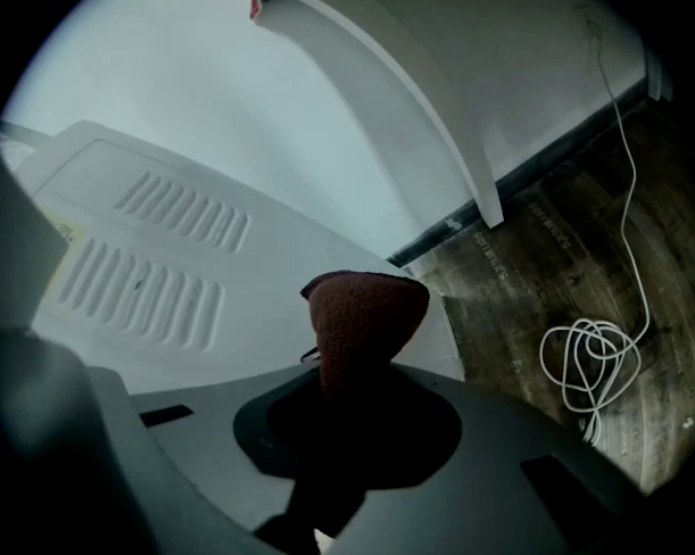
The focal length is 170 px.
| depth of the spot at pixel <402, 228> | 491 millimeters |
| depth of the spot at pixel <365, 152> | 319 millimeters |
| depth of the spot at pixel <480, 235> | 439 millimeters |
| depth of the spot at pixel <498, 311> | 360 millimeters |
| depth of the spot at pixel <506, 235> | 379 millimeters |
